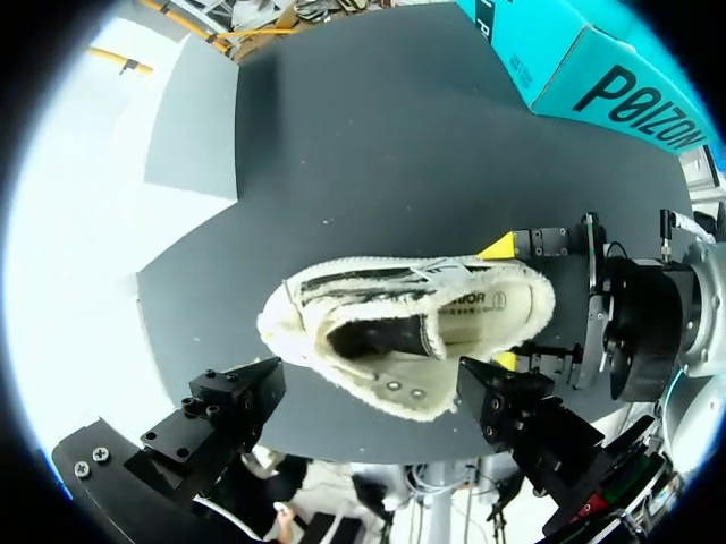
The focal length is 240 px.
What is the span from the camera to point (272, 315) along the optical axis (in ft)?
0.623

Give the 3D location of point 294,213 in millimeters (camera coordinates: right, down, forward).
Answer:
(-83, -71, 245)

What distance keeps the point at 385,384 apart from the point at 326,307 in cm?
6.7

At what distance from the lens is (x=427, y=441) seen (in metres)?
0.238

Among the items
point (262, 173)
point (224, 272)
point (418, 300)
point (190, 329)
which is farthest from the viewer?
point (190, 329)

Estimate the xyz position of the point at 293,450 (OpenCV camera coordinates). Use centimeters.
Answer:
(-12.1, 26.8, 29.0)

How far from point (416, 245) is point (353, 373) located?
127 mm

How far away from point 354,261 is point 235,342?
0.210 m

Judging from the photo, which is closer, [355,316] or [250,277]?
[355,316]

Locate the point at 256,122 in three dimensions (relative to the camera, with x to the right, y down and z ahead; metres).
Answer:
(-0.154, -0.211, 0.247)

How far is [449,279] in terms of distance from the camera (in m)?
0.148

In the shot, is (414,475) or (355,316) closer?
(355,316)

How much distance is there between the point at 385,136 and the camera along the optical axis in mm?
215

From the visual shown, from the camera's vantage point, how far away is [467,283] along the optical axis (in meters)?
0.146

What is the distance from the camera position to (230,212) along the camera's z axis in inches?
10.42

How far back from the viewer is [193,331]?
307 mm

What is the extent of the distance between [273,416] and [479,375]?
0.318m

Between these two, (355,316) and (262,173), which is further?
(262,173)

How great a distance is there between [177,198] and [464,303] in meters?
0.306

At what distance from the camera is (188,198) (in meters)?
0.198

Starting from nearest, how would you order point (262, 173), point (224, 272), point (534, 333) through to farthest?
point (534, 333) < point (262, 173) < point (224, 272)

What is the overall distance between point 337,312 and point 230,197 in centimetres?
22.1

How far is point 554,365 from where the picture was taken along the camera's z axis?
13.8cm
